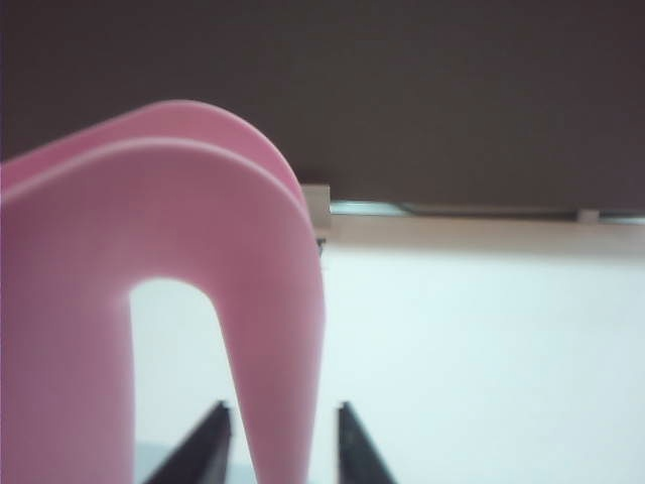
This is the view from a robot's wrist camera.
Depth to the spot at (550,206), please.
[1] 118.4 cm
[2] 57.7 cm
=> [2]
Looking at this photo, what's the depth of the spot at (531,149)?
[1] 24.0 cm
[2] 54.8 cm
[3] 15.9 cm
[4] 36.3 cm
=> [2]
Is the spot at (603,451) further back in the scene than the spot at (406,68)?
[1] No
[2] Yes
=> [1]
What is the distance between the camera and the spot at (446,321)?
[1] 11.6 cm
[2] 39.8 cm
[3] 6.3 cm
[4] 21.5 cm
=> [2]
